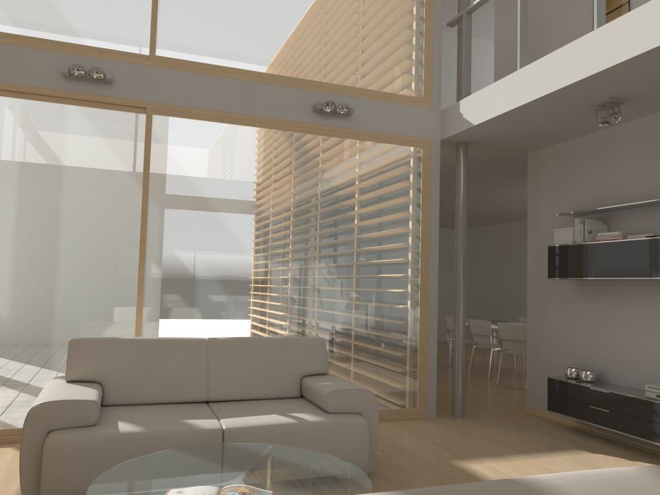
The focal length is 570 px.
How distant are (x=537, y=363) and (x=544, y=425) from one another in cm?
68

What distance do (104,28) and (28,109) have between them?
90cm

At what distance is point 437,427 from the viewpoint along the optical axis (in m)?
5.09

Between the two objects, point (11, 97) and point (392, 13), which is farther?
point (392, 13)

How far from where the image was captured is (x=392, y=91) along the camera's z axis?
551cm

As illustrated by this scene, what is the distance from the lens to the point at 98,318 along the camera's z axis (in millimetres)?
4512

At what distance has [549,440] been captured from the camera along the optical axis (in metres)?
4.75

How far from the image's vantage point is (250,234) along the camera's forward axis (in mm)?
4947

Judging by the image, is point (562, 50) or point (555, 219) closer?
point (562, 50)

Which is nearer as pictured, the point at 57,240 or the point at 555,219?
the point at 57,240

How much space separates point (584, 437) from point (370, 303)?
84.7 inches

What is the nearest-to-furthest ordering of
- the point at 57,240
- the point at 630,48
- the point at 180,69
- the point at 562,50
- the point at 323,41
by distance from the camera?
the point at 630,48, the point at 562,50, the point at 57,240, the point at 180,69, the point at 323,41

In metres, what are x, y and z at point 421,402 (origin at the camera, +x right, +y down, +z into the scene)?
(0.87, 1.47, 5.43)

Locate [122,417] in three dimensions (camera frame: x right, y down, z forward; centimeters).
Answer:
(-121, 99, 333)

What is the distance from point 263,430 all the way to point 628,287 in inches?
131

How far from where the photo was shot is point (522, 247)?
11839 mm

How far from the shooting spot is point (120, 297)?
458 centimetres

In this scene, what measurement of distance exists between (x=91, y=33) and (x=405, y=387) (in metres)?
4.11

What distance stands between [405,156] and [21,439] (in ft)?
12.9

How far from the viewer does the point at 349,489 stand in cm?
243

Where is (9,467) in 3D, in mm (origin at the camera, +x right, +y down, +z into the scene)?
(-2073, 1423, 3695)

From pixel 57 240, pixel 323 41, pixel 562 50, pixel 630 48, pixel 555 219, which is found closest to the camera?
pixel 630 48

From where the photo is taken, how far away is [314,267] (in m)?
5.13
